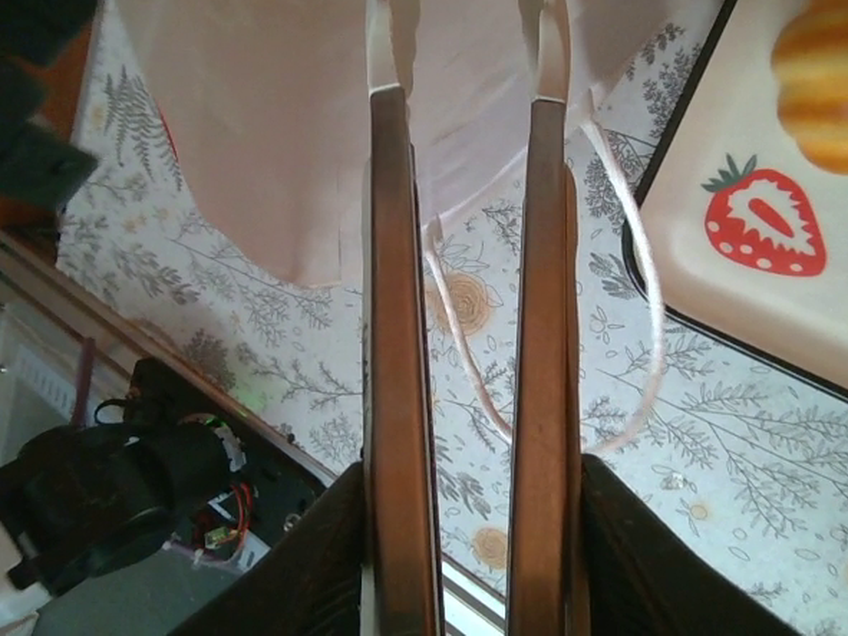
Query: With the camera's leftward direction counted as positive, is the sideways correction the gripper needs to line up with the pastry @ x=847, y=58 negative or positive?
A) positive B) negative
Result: B) negative
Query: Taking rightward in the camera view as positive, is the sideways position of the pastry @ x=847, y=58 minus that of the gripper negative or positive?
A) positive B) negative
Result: A) positive
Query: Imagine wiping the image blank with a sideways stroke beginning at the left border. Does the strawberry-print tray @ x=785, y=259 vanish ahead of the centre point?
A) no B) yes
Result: A) no
